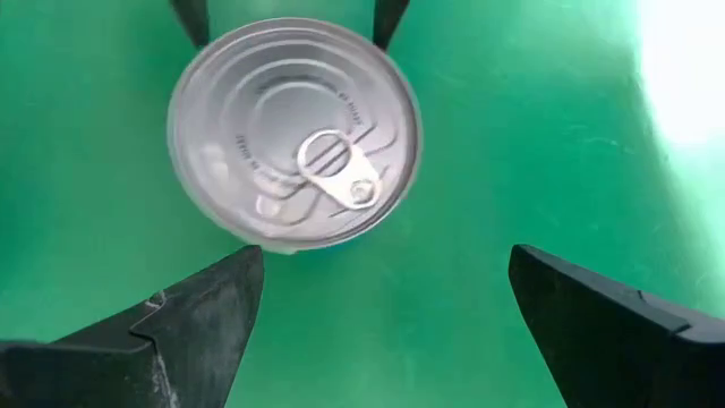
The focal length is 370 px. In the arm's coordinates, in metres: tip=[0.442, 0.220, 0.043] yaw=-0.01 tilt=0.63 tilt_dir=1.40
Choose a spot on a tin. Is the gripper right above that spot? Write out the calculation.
Tin: pixel (296, 129)
Going straight down, the gripper lands at: (371, 278)
Offset right in the image ≈ -0.032 m
Offset up in the image ≈ 0.049 m
Image right, in the arm's axes = (cos(yaw), sin(yaw)) = (cos(-0.01), sin(-0.01)) = (1.000, -0.010)
Image up, in the arm's axes = (-sin(yaw), cos(yaw)) = (0.010, 1.000)
Move = offset right × image right + offset up × image up = -0.032 × (1.000, -0.010) + 0.049 × (0.010, 1.000) = (-0.032, 0.049) m
New position = tip + move = (0.442, 0.220) + (-0.032, 0.049) = (0.410, 0.269) m
Length of the move = √((-0.032)² + 0.049²) = 0.059 m
Lined up (within 0.02 m)? 0.059 ≥ 0.02, so no
